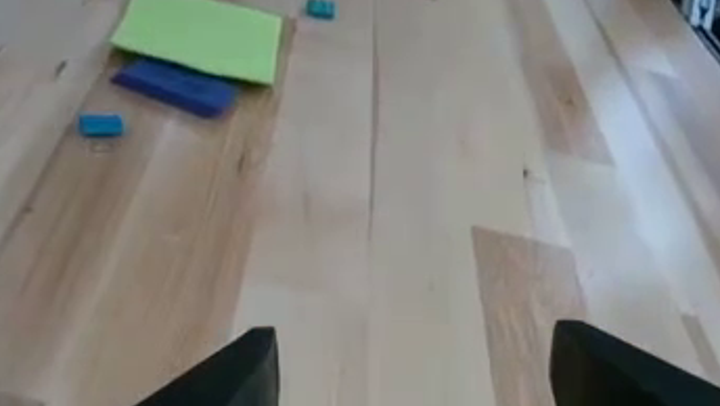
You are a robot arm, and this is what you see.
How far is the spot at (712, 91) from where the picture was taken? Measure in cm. around 48.1 cm
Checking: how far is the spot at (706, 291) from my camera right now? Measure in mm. around 296 mm
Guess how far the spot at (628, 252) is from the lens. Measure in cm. around 30.3 cm
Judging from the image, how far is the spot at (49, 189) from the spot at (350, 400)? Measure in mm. around 128 mm
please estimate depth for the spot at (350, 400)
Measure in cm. around 20.4 cm
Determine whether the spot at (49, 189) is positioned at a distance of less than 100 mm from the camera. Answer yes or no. no
